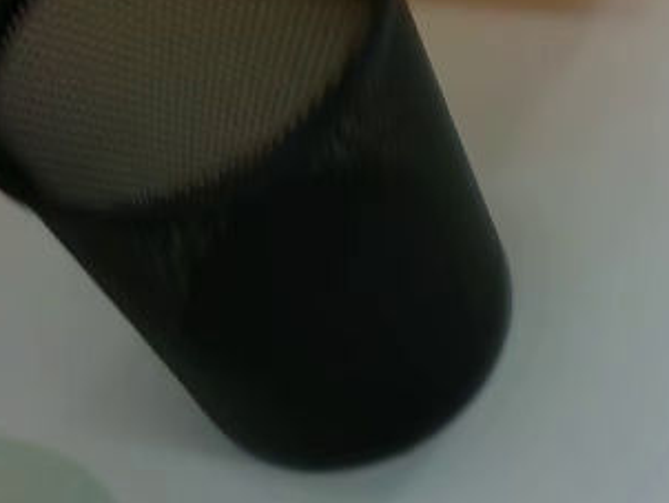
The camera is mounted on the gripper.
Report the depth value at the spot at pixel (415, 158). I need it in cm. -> ~24.0 centimeters
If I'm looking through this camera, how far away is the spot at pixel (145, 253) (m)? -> ~0.222 meters
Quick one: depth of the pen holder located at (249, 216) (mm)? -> ~217 millimeters
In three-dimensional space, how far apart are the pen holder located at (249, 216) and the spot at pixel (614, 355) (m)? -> ~0.103 meters
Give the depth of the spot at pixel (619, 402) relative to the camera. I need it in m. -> ~0.279 meters
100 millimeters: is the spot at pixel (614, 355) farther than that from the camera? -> yes
